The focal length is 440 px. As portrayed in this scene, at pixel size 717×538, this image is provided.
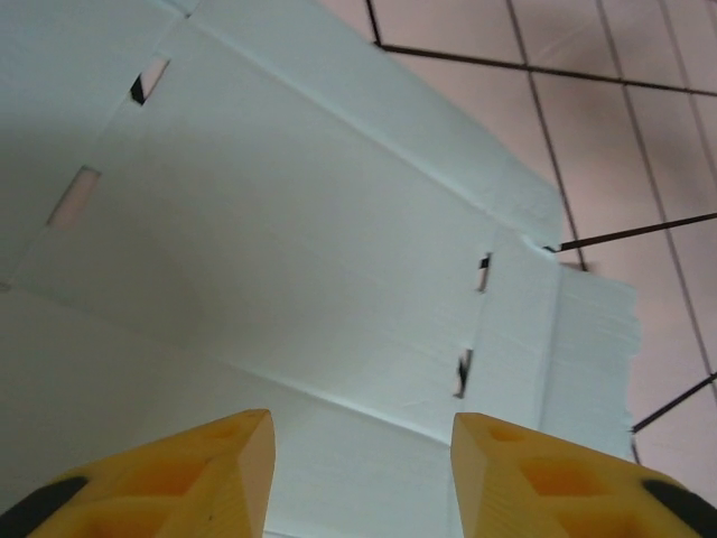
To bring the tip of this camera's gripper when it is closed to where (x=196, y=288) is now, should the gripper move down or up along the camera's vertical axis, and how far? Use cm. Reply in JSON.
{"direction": "up", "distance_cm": 2.9}

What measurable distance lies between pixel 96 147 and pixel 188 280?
0.046 m

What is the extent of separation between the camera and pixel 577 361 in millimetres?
215

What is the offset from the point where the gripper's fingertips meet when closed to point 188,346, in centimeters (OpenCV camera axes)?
(-5.0, -1.2, 3.6)

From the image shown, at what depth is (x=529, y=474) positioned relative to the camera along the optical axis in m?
0.069

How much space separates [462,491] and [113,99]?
0.141 metres

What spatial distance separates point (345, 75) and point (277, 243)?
0.256 feet

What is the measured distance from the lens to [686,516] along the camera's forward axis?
5.6 cm

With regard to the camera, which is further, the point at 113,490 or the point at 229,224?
the point at 229,224

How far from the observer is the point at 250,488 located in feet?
0.249

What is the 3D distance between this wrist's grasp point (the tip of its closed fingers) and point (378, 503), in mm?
71

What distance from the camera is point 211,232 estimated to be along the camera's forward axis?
139mm

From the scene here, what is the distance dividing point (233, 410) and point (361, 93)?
0.425ft

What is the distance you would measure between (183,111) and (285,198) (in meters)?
0.042

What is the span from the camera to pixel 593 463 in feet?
0.224

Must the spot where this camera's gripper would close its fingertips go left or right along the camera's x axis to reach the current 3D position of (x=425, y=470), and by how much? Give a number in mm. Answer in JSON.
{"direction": "right", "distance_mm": 24}

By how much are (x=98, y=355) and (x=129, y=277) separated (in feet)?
0.074

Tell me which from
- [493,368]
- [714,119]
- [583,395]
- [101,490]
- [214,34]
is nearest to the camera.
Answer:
[101,490]

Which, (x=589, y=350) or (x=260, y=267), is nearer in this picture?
(x=260, y=267)

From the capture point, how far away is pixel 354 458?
148 millimetres

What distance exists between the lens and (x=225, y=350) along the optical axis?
0.134 m

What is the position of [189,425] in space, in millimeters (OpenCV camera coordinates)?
(-47, 44, 126)

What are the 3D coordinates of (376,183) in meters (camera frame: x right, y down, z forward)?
(0.008, -0.035, 0.175)

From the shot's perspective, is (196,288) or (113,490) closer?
(113,490)

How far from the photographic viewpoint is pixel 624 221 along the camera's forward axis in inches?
10.30

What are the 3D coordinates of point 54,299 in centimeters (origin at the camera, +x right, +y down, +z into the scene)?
(-7.9, 0.7, 11.5)

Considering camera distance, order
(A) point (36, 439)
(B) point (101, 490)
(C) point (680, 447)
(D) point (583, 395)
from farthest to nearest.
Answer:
(C) point (680, 447), (D) point (583, 395), (A) point (36, 439), (B) point (101, 490)
